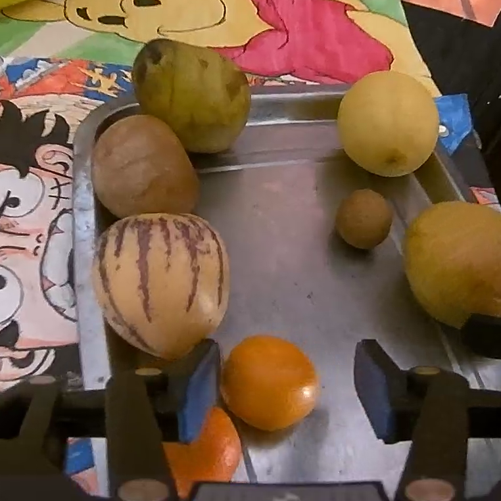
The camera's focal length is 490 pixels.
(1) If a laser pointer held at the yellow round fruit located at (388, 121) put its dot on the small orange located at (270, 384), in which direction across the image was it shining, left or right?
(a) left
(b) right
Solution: (a)
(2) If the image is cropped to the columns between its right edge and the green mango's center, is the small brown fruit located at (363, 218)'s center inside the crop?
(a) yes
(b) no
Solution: (a)
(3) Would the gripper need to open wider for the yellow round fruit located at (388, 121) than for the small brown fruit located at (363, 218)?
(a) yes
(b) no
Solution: (a)
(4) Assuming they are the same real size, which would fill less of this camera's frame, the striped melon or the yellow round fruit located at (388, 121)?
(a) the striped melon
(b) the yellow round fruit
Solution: (b)
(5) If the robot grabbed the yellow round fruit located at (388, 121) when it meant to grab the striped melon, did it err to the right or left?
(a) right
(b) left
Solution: (a)
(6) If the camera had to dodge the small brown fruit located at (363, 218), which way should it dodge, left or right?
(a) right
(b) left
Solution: (b)
